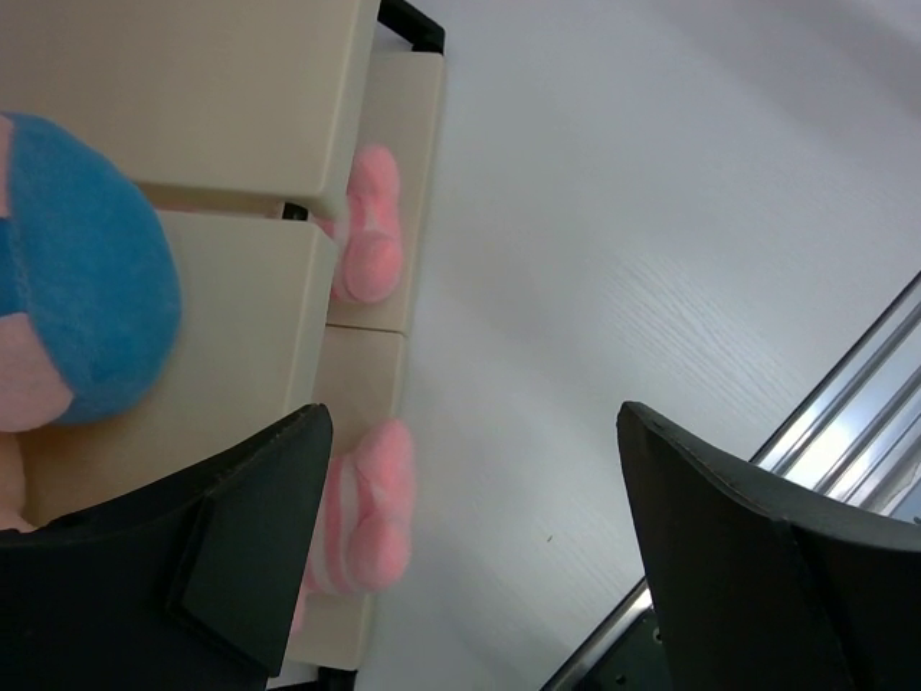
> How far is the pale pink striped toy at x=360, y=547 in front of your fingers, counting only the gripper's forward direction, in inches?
~1.3 in
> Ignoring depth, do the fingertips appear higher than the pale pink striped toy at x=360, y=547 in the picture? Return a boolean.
true
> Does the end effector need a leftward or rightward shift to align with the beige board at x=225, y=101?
left
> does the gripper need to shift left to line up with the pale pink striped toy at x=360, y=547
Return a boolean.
true
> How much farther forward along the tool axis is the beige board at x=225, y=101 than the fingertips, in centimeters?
~13.1 cm
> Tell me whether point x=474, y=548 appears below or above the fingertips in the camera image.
below
